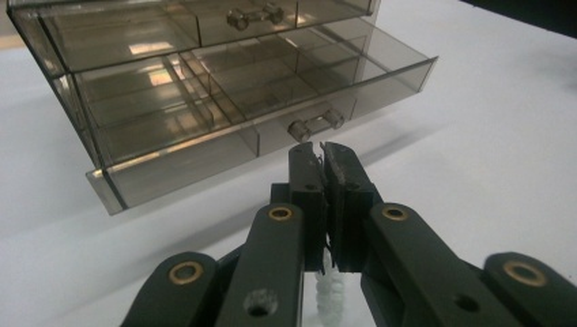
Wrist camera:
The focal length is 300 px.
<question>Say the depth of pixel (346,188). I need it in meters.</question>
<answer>approx. 0.078 m</answer>
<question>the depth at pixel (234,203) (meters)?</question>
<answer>approx. 0.186 m</answer>
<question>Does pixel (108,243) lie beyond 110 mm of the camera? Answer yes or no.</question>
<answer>yes</answer>
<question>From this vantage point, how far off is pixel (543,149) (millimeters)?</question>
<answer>approx. 241 mm</answer>
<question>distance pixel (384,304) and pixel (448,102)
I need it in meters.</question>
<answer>approx. 0.271 m</answer>
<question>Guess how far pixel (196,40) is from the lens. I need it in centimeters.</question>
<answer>approx. 17.5 cm</answer>
